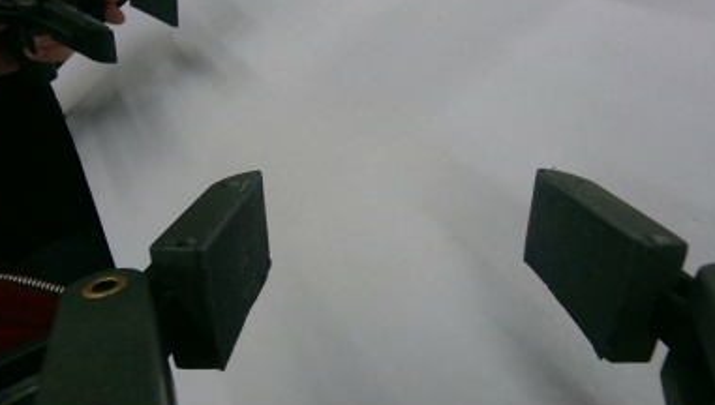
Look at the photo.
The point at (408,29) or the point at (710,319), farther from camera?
point at (408,29)
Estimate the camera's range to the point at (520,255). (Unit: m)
0.152
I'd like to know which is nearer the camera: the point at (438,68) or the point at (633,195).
point at (633,195)
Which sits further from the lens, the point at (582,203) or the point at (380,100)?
point at (380,100)
